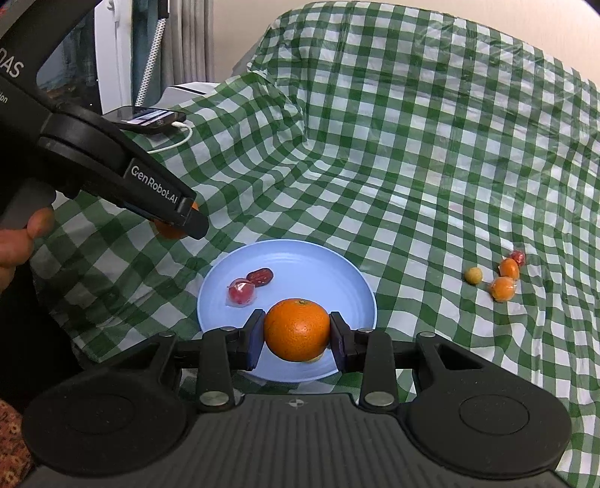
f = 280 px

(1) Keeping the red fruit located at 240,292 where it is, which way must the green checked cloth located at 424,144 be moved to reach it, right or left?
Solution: left
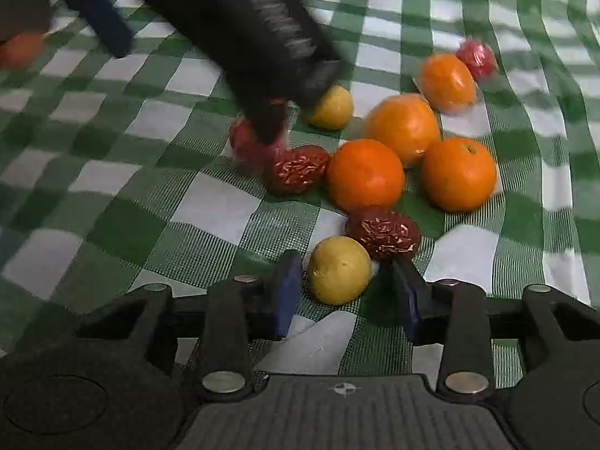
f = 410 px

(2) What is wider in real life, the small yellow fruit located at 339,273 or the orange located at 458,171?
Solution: orange
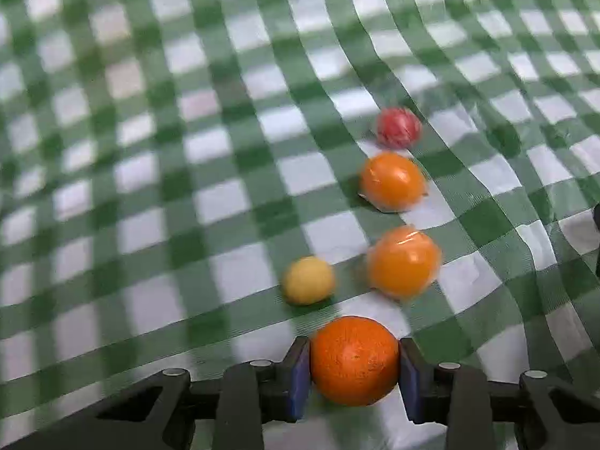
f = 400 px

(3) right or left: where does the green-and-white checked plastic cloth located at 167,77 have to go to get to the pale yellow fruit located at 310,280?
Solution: right
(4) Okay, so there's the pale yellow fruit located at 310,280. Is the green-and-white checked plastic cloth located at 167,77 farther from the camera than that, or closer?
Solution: farther
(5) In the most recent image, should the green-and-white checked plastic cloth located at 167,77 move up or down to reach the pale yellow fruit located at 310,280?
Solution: down
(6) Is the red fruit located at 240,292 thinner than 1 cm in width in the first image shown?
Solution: no
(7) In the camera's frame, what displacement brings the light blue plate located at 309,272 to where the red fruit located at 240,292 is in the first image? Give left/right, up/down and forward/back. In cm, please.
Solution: left: 7.9, down: 1.9, back: 5.7
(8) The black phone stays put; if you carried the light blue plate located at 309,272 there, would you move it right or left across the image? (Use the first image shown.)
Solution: left
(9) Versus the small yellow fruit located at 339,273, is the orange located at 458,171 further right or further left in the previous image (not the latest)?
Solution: right
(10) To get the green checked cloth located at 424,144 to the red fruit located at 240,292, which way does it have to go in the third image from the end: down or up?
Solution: down
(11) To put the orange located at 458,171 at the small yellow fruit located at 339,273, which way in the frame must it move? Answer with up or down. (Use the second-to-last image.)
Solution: down
